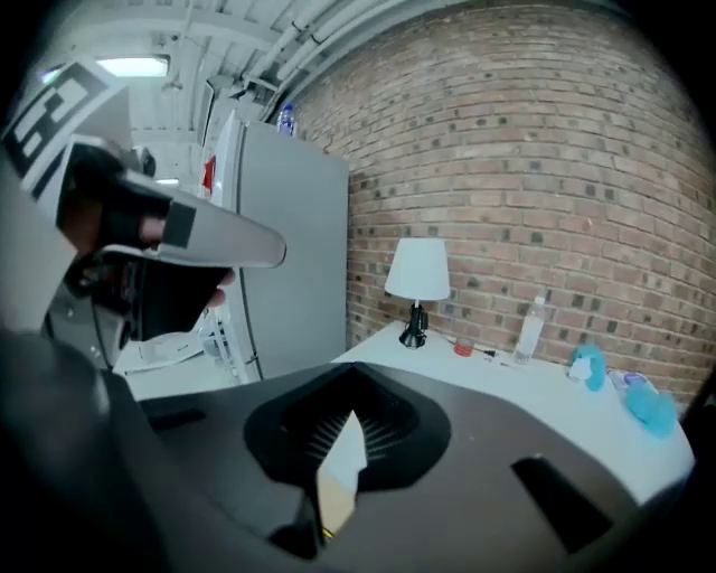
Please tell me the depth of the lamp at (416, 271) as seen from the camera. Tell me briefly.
The estimated depth of the lamp at (416, 271) from the camera is 47.0 cm.
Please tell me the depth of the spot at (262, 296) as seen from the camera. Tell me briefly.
The estimated depth of the spot at (262, 296) from the camera is 54.1 cm.
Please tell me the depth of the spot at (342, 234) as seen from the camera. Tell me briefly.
The estimated depth of the spot at (342, 234) from the camera is 79.3 cm.
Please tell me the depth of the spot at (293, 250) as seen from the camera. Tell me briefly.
The estimated depth of the spot at (293, 250) from the camera is 61.0 cm.
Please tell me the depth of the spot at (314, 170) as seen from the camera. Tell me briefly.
The estimated depth of the spot at (314, 170) from the camera is 60.8 cm.
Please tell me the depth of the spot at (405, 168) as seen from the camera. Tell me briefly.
The estimated depth of the spot at (405, 168) from the camera is 62.2 cm.
